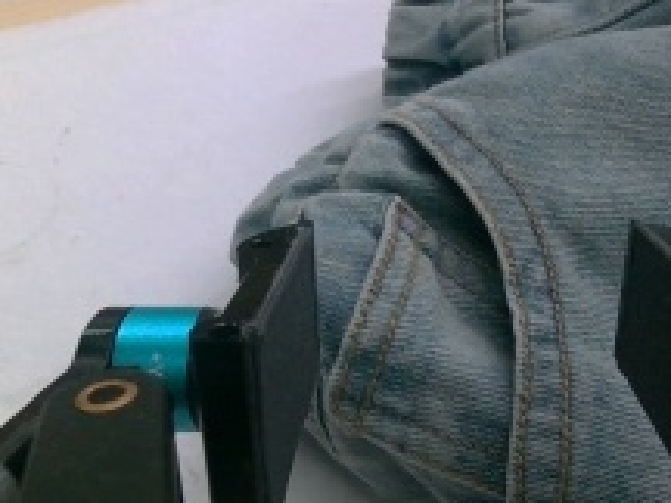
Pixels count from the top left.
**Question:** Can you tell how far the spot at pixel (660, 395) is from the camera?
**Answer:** 8.9 centimeters

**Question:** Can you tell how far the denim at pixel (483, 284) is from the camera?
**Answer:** 14.3 centimeters

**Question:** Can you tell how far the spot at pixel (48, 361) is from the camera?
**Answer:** 18.4 centimeters

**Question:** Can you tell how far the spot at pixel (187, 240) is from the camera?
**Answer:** 21.5 centimeters

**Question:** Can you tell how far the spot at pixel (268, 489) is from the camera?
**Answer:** 8.0 centimeters

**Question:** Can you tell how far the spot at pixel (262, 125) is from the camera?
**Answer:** 25.9 centimeters

